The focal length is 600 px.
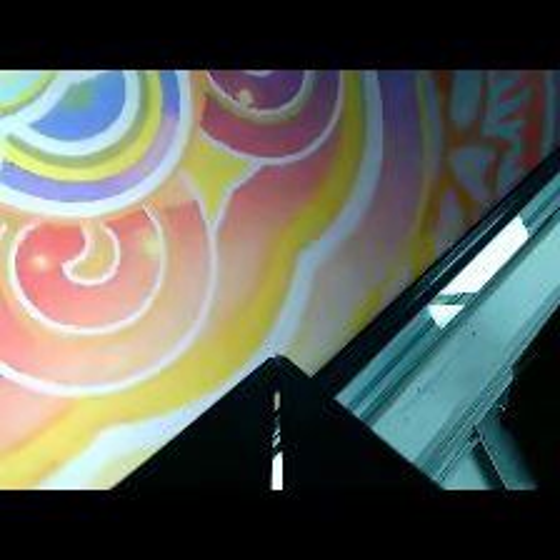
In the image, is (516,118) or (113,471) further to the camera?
(516,118)

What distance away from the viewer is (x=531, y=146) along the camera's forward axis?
722mm

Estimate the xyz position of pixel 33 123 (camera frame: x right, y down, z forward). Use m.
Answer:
(-0.152, -0.111, 0.401)

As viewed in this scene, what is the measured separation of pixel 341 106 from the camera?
55.5 centimetres

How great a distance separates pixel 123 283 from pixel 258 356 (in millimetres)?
126

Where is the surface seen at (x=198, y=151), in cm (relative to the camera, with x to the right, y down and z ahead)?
(-4.8, -10.8, 46.8)

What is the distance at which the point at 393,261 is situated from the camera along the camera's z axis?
0.58m

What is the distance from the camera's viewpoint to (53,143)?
40.7cm

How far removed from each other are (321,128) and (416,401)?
0.911 ft

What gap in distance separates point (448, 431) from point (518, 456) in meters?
0.11

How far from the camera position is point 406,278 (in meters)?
0.59

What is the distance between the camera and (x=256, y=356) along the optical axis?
48.4cm

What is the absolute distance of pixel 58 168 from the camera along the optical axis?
407 millimetres

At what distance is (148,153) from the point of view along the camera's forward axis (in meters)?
0.45

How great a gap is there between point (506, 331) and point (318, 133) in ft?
1.05

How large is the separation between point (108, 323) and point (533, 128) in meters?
0.58

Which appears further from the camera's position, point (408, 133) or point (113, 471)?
point (408, 133)

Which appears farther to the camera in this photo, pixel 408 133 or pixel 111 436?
pixel 408 133

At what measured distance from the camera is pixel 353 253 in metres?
0.55

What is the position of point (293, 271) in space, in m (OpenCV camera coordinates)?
(0.028, -0.016, 0.511)

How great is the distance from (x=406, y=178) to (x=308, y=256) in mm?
151
